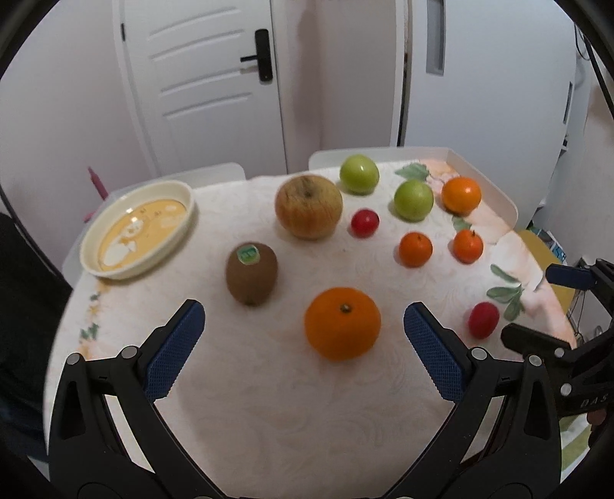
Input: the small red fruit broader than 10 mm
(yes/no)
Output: yes
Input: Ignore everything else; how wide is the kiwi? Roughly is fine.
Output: 47 mm
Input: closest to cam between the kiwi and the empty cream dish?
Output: the kiwi
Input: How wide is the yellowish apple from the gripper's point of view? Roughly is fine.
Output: 70 mm
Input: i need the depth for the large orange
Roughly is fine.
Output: 146 mm
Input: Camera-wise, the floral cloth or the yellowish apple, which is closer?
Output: the floral cloth
